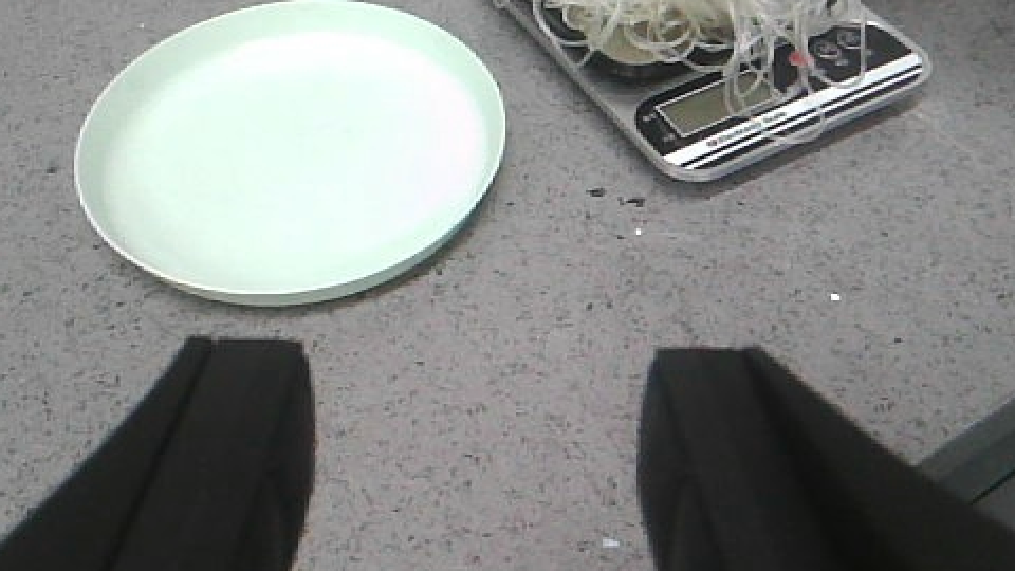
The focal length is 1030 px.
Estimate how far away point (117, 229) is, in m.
0.410
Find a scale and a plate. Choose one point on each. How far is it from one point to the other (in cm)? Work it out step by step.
Scale: at (677, 113), depth ≈ 45.1 cm
Plate: at (286, 153), depth ≈ 45.7 cm
Difference in the image plane ≈ 17.2 cm
Depth difference = 45.7 - 45.1 = 0.6 cm
Total distance = √(difference in the image plane² + depth difference²) = √(17.2² + 0.6²) = 17.2 cm
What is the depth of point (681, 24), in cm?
46.7
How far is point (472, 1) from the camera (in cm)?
54.5
